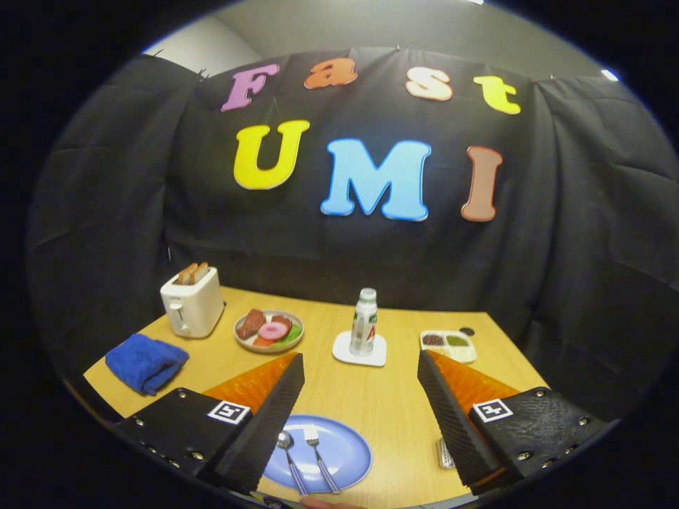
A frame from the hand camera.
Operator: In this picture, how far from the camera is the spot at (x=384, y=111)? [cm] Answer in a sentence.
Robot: The spot at (x=384, y=111) lies at roughly 62.3 centimetres from the camera.
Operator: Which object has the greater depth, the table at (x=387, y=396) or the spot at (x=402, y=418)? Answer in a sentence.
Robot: Of the table at (x=387, y=396) and the spot at (x=402, y=418), the one with the larger depth is the table at (x=387, y=396).
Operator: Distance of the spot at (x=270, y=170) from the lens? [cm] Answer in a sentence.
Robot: In camera coordinates, the spot at (x=270, y=170) has a depth of 73.1 centimetres.
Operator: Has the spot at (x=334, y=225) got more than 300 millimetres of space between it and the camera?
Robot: yes
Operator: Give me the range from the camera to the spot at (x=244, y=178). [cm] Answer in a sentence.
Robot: The camera is separated from the spot at (x=244, y=178) by 75.0 centimetres.
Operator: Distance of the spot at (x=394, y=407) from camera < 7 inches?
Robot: no
